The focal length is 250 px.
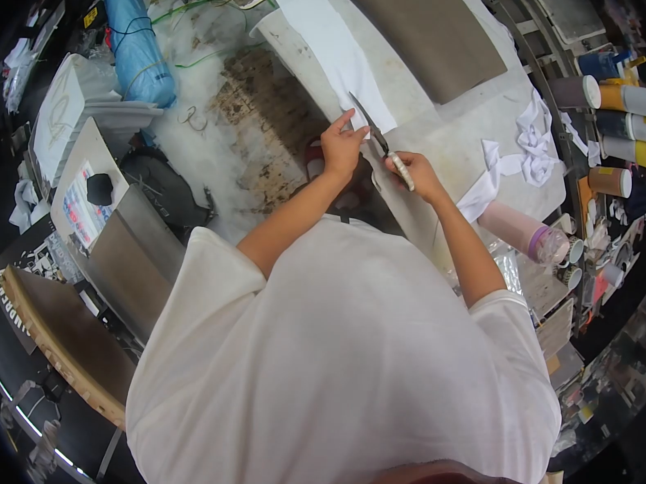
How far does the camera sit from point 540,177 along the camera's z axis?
0.493 meters

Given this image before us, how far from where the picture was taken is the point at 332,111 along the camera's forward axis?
47.9 cm

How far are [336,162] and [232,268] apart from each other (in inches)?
10.05

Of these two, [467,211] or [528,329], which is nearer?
[528,329]

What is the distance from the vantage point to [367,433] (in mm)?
138

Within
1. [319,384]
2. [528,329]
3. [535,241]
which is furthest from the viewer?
[535,241]

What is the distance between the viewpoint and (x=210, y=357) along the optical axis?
0.176 m

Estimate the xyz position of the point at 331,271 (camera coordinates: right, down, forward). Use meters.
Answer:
(0.010, 0.036, 0.313)

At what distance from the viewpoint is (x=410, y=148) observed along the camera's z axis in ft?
1.654

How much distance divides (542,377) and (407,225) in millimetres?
451

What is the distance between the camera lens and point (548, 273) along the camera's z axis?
2.056 ft

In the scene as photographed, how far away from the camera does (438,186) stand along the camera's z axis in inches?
17.03

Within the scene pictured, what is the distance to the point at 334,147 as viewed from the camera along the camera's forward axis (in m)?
0.423

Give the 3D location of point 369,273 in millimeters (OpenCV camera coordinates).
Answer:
(61, 42, 330)

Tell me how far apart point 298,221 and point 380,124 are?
260mm

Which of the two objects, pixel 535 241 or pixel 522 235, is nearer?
pixel 535 241

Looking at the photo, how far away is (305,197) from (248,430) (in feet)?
1.093

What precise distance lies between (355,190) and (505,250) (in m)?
0.791

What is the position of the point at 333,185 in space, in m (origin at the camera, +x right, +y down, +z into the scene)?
(0.018, -0.097, 0.431)

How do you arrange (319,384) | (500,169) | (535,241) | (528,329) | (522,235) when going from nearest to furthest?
(319,384), (528,329), (535,241), (522,235), (500,169)

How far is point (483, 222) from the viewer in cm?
54.6

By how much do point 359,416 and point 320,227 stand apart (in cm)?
30.8
